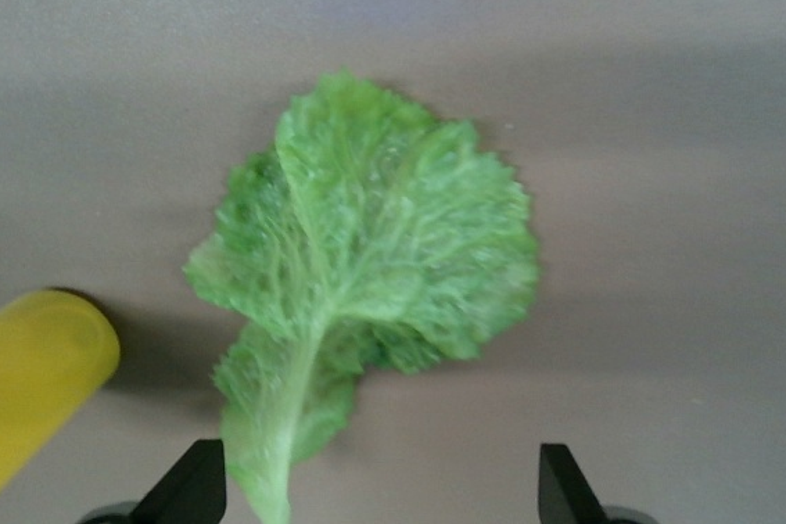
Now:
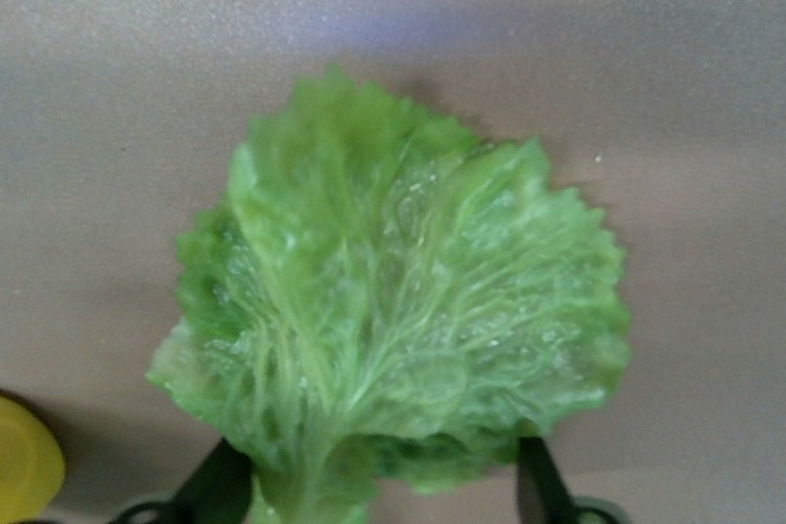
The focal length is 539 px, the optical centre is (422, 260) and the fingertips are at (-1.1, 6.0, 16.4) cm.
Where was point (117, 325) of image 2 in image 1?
[169, 239]
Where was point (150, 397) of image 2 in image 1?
[187, 296]
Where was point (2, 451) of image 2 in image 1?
[82, 329]
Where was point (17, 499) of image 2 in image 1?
[93, 364]
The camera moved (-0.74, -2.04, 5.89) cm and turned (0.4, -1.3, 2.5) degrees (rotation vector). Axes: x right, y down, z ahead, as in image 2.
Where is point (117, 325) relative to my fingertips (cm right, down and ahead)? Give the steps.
Match in image 1: (169, 239)
Lens distortion: small
With the camera's turn undone = (169, 239) rotated by (-0.4, 1.3, -2.5) degrees = (183, 254)
Shift in y = 254 − 325 = -71 px
Pixels from centre = 254 − 260 = -6 px
Depth = (focal length × move down − pixels from centre × move ahead) ÷ shift = (539 × (-2.04) − (-6) × 5.89) ÷ (-71) = (-1099.56 − (-35.34)) ÷ (-71) = -1064.22 ÷ (-71) = 15.0 cm
Right of the camera = (x − centre x) × depth ÷ focal length = (117 − 422) × 15.0 ÷ 539 = -8.5 cm
Down from the camera = (y − centre y) × depth ÷ focal length = (325 − 260) × 15.0 ÷ 539 = 1.8 cm
From the fingertips = (right, down, depth) − fingertips = (-8.5, 1.8, 15.0) − (-1.1, 6.0, 16.4) = (-7.4, -4.2, -1.4) cm
Between the fingers? no
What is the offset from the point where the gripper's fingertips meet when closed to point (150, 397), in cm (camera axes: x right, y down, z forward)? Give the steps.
Match in image 1: (187, 296)
Lens distortion: small
With the camera's turn undone = (187, 296) rotated by (-0.4, 1.3, -2.5) degrees = (203, 309)
Shift in y = 309 − 397 = -88 px
Pixels from centre = 309 − 260 = 49 px
Depth = (focal length × move down − pixels from centre × move ahead) ÷ shift = (539 × (-2.04) − 49 × 5.89) ÷ (-88) = (-1099.56 − 288.61) ÷ (-88) = -1388.17 ÷ (-88) = 15.8 cm
Right of the camera ≈ -8.1 cm
Down from the camera ≈ 4.1 cm
From the fingertips = (right, down, depth) − fingertips = (-8.1, 4.1, 15.8) − (-1.1, 6.0, 16.4) = (-7.0, -1.9, -0.6) cm
Between the fingers? no
